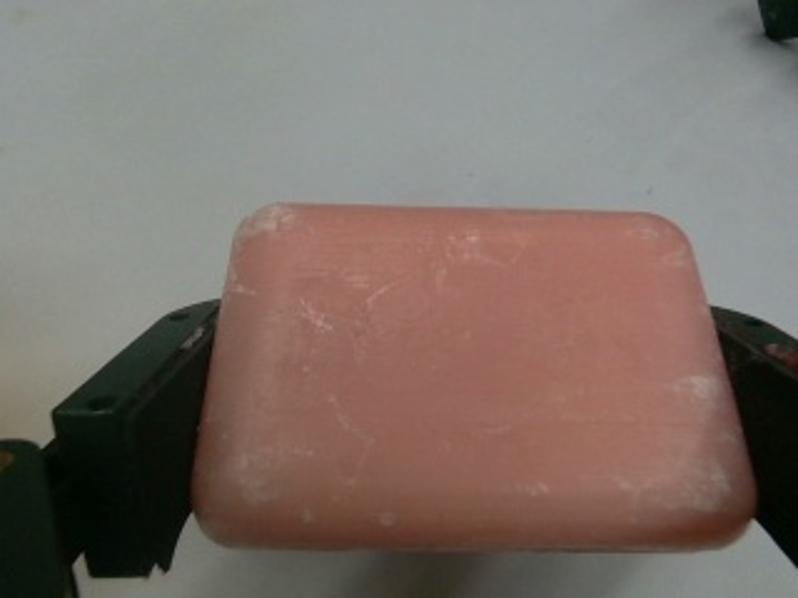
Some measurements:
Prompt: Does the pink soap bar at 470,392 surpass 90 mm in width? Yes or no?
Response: no

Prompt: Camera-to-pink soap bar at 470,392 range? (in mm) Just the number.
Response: 72

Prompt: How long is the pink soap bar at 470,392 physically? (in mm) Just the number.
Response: 72

